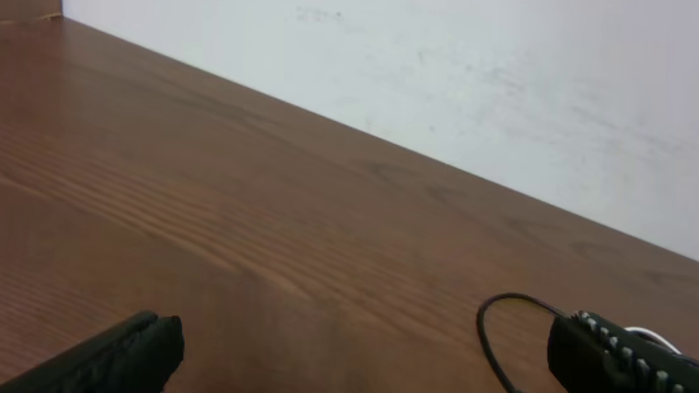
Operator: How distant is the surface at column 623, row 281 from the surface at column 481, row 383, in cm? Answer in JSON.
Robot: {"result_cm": 30.3}
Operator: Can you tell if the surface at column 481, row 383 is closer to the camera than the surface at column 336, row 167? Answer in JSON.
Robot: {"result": true}
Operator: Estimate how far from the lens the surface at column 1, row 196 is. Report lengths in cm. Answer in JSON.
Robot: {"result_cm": 32.1}
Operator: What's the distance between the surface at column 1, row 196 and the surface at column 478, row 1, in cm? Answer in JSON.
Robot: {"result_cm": 52.5}
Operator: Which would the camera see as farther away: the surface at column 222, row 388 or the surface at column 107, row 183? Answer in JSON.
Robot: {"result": "surface at column 107, row 183"}
